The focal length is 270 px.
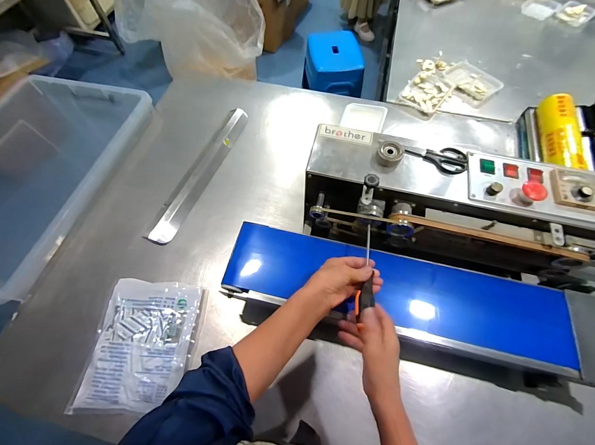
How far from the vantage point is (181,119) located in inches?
37.57

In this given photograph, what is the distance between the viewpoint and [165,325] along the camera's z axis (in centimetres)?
59.6

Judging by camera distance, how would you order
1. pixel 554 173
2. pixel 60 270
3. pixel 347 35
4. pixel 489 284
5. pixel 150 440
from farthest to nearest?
pixel 347 35 > pixel 60 270 > pixel 489 284 > pixel 554 173 > pixel 150 440

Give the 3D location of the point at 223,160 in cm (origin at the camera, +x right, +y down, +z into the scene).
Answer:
(-23.1, -19.1, 83.9)

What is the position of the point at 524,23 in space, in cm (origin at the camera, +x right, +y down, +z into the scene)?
(98.7, -86.6, 117.6)

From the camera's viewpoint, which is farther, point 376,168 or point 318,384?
point 318,384

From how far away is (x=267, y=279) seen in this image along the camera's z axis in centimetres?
55.7

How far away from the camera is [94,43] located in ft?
6.843

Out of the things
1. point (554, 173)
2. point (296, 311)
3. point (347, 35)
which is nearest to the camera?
point (296, 311)

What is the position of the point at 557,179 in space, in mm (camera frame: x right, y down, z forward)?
(463, -77, 480)

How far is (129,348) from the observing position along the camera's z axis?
22.17 inches

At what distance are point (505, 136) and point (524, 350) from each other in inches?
27.14

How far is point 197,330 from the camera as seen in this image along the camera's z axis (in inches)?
24.02

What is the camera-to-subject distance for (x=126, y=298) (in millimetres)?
624

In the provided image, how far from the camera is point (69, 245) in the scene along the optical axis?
2.384 ft

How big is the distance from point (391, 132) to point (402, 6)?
2.496 ft

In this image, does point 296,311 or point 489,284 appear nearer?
point 296,311

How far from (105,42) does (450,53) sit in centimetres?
246.6

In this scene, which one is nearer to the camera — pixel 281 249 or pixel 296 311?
pixel 296 311

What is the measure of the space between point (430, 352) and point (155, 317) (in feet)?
2.180

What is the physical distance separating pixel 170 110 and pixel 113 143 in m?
0.239

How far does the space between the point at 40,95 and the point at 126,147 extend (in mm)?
470

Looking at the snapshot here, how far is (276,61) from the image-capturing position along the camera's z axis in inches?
86.63
